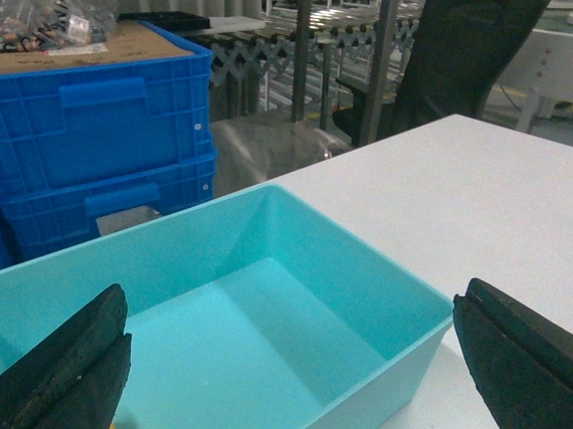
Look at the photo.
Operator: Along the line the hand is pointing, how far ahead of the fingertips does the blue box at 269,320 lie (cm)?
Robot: 21.5
